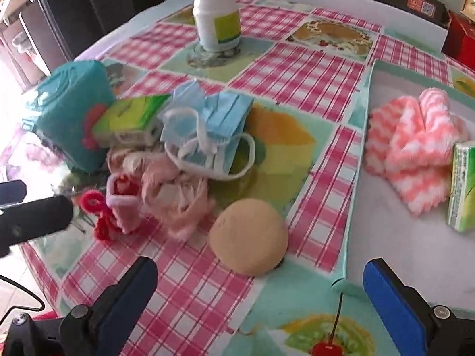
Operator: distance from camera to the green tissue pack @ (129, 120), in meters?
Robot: The green tissue pack @ (129, 120) sits about 0.167 meters away.
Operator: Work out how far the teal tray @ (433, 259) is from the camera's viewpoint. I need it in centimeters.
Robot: It's 13.9 centimeters away.
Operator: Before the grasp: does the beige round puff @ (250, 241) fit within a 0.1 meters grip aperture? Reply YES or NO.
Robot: YES
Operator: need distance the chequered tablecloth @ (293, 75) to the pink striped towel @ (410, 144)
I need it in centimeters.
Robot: About 15.4 centimeters.
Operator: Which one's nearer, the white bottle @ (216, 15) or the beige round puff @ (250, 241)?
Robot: The beige round puff is closest.
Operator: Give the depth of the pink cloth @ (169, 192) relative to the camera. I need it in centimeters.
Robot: The camera is 16.2 centimeters from the pink cloth @ (169, 192).
